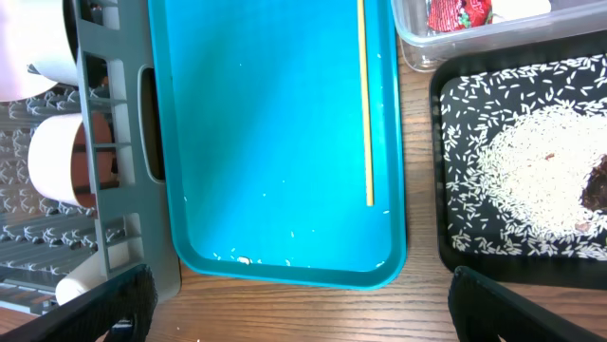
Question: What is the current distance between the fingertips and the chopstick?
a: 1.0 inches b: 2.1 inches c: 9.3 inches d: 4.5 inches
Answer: c

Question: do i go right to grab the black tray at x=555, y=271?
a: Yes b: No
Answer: a

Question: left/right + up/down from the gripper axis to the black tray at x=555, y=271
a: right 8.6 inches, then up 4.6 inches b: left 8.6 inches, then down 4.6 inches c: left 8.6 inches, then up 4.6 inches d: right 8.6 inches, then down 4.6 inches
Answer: d

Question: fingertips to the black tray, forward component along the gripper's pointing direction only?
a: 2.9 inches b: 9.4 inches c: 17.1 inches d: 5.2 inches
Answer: d

